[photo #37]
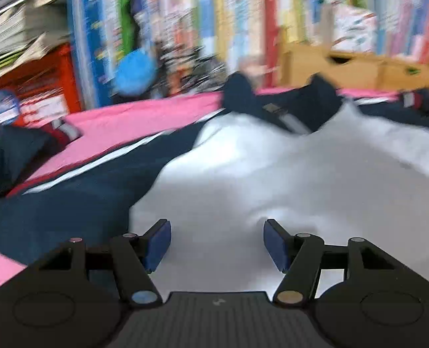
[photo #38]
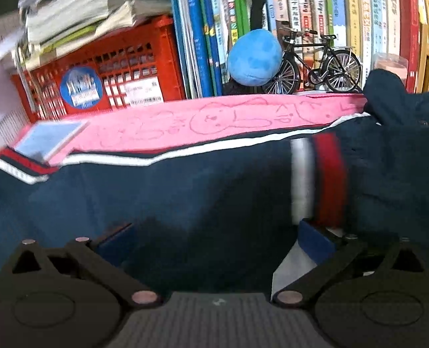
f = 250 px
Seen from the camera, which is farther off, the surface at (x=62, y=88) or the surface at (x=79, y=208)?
surface at (x=62, y=88)
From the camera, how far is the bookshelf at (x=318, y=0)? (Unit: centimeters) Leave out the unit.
25.6
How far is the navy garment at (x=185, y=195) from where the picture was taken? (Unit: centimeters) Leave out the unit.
18.4
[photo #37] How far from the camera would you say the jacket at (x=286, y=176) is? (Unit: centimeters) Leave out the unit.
22.2
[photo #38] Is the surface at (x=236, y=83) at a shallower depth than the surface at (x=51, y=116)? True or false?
true
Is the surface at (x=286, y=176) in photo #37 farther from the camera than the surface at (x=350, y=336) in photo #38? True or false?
true
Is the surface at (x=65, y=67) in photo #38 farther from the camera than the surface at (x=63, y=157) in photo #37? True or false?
true
